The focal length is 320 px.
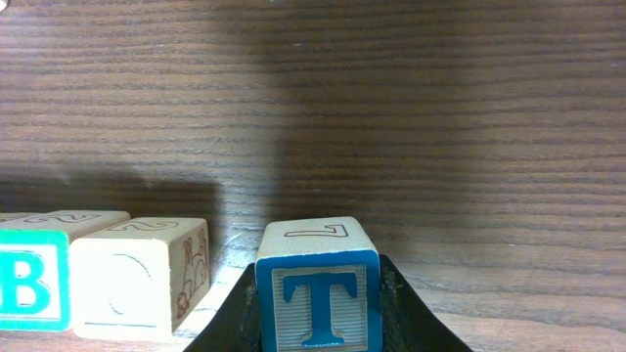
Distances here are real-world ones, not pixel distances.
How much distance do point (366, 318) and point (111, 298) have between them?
0.071 metres

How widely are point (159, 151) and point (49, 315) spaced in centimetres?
6.0

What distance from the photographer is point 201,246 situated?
111mm

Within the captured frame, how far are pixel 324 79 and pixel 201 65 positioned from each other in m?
0.045

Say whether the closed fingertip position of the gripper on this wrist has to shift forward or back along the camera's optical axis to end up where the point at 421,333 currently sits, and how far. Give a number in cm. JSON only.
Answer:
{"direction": "back", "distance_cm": 3.9}

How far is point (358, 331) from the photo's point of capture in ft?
0.257

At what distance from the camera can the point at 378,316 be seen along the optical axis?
0.237ft

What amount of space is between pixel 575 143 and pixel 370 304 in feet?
0.310

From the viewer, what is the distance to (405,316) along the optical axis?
63 mm

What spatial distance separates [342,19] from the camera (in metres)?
0.111

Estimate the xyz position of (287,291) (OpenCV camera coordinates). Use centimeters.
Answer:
(-0.6, 2.9, 7.8)

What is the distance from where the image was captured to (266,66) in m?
0.113

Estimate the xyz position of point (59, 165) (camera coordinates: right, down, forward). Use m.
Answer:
(-0.096, -0.003, 0.120)

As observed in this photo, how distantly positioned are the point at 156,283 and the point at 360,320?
0.057 meters

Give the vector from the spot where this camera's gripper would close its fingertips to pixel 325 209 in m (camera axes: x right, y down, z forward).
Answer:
(0.006, -0.022, 0.021)

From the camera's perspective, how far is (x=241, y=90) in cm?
11.5

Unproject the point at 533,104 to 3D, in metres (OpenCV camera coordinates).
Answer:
(0.078, -0.025, 0.110)

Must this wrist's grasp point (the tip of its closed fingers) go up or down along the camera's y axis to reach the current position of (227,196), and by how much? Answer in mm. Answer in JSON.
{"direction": "up", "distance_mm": 27}

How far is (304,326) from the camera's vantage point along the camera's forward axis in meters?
0.078

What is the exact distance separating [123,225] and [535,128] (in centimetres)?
14.5

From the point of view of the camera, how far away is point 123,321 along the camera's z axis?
0.294 feet

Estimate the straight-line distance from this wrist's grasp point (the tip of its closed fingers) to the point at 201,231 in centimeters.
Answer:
4.4
